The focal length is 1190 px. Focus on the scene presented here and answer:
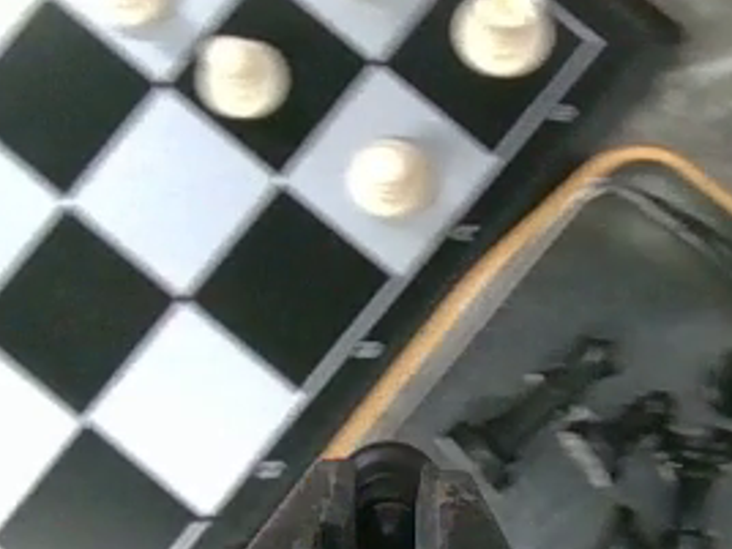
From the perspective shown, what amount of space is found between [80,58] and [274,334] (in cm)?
7.0

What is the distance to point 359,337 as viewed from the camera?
246 mm

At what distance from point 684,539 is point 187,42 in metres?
0.147

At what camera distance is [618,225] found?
0.258 metres

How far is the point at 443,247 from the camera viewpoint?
0.806ft

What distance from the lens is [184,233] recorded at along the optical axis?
24.9cm

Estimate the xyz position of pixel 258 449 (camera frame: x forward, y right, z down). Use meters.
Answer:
(0.245, -0.022, 0.036)

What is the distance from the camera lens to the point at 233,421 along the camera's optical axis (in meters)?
0.246

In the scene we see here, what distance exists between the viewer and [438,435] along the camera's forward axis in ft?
0.836

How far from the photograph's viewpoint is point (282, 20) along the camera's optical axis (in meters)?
0.251

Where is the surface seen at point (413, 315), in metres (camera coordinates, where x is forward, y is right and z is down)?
(0.245, 0.010, 0.009)

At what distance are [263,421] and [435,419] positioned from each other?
0.038 meters

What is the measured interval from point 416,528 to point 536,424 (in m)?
0.109

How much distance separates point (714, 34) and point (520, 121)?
5.3 centimetres

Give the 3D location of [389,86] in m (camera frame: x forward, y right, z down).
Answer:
(0.249, 0.005, -0.039)

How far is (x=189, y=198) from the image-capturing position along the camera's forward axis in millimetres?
250

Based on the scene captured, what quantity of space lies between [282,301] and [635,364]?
0.077 meters

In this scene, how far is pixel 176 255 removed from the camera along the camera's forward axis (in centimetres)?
24.9
